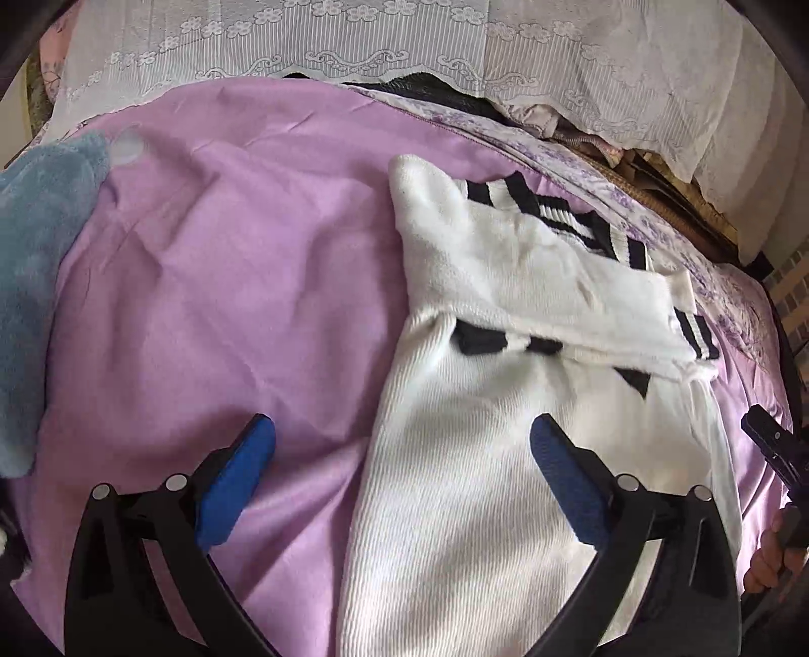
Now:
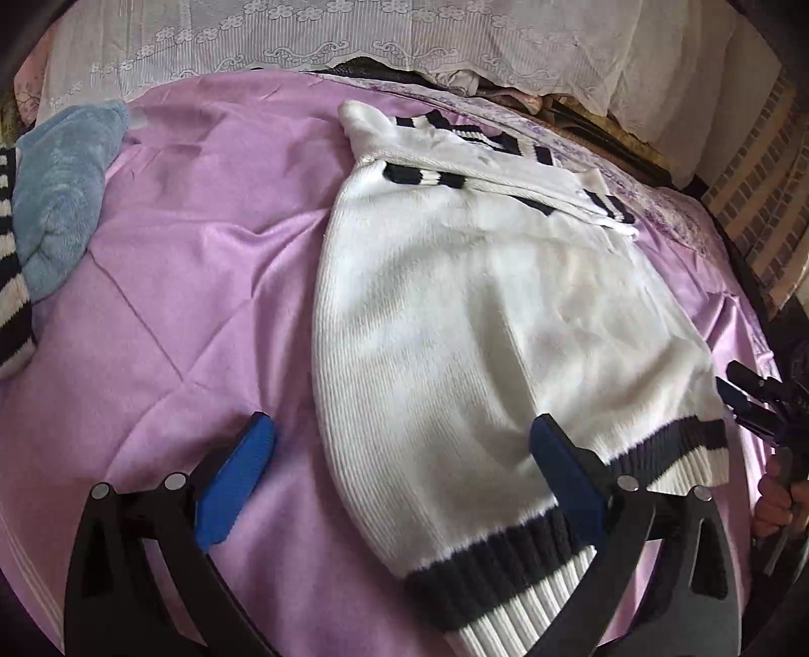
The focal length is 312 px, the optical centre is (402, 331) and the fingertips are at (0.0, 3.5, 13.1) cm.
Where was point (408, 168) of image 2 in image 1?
[489, 331]
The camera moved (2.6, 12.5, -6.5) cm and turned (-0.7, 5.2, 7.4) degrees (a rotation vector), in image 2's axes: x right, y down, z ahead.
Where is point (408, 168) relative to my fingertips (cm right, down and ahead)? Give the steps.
In image 1: (489, 331)
Lens distortion: too large to triangulate
Estimated depth ≈ 22.6 cm
Right of the camera ≈ 0.5 cm
Down from the camera ≈ -13.2 cm
Offset = (right, down, depth) − fingertips = (0.5, -13.2, 22.6) − (0.0, 3.5, 13.1) = (0.5, -16.7, 9.5) cm
Between the fingers? no
